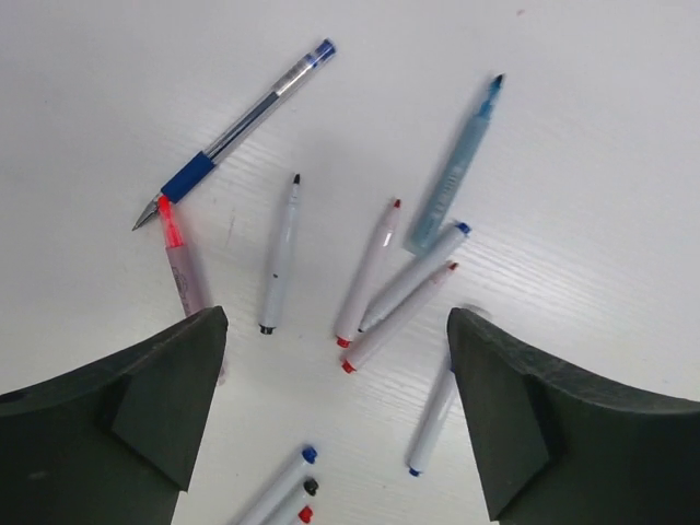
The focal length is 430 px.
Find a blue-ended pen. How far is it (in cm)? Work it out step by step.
Location: (210, 158)
Opposite edges: (133, 229), (331, 42)
Apparent size = sqrt((331 - 133)**2 + (229 - 42)**2) = 272 px
Physical size ~ 13.7 cm
Distance = focal length * physical size / apparent size = 430 * 13.7 / 272 = 21.7 cm
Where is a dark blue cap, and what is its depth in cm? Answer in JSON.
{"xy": [310, 453], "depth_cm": 25.4}
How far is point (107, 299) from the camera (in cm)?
22.6
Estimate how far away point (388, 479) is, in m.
0.268
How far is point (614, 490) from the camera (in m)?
0.060
